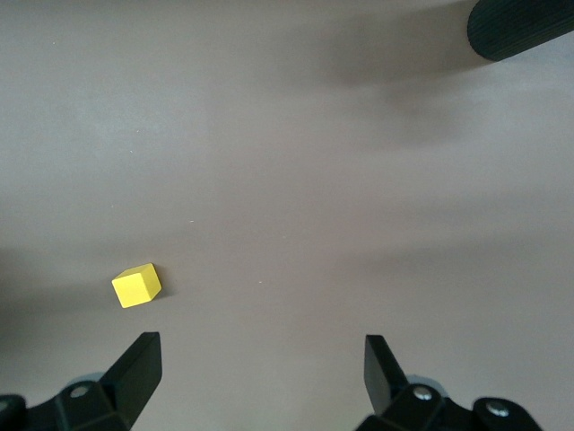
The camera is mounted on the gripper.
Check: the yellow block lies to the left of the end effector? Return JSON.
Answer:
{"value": true}
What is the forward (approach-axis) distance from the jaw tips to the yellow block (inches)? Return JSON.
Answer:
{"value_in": 14.4}
